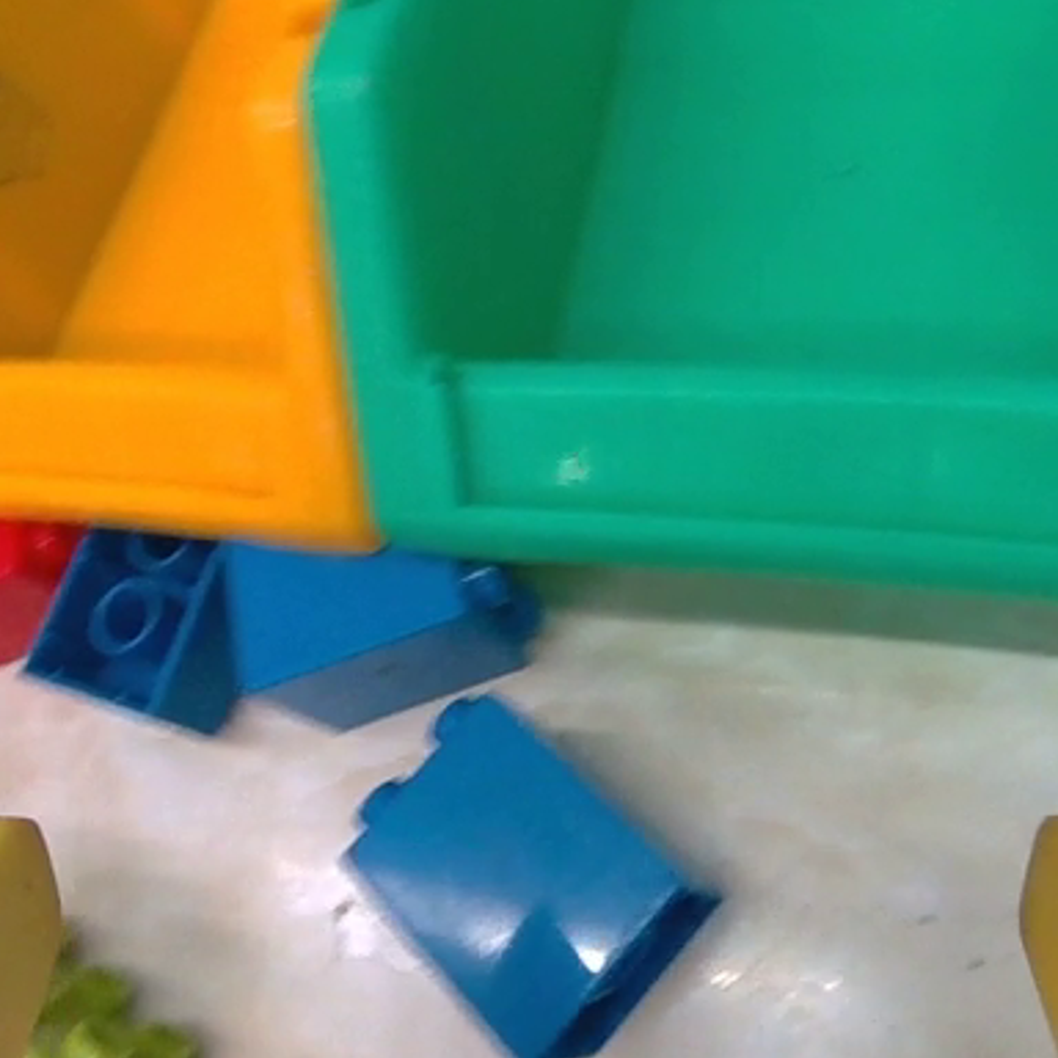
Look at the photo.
Input: Suppose the fingers open to 0.6 inches. Is the blue lego @ column 513, row 877 too wide to slip between them?
Options: Yes | No
Output: Yes
Input: Which way must the small blue brick @ column 348, row 643 move to reach the blue lego @ column 513, row 877, left or right?
Options: right | left
Output: right
Input: Please state whether the small blue brick @ column 348, row 643 is down or up from the blue lego @ column 513, row 877 in the image frame.
Options: up | down
Output: up
